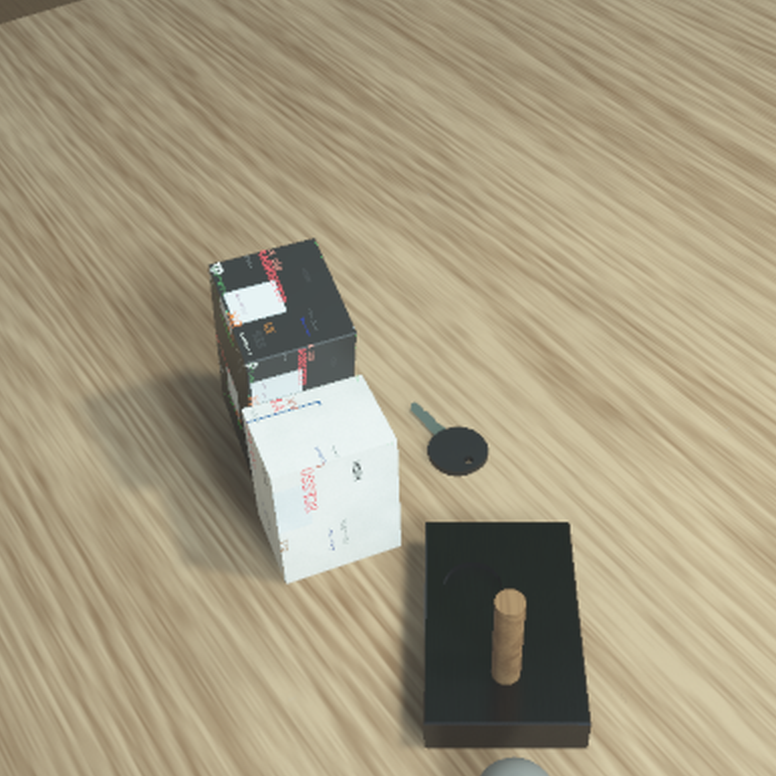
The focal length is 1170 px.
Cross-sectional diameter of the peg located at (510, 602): 0.4 inches
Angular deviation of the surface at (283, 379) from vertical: 14°
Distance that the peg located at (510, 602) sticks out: 1.6 inches
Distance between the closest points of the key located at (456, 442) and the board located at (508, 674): 1.5 inches
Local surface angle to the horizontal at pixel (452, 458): 1°
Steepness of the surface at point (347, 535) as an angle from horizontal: 90°
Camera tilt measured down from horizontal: 44°
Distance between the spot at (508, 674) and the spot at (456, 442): 5.1 inches
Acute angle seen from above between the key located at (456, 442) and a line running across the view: 36°
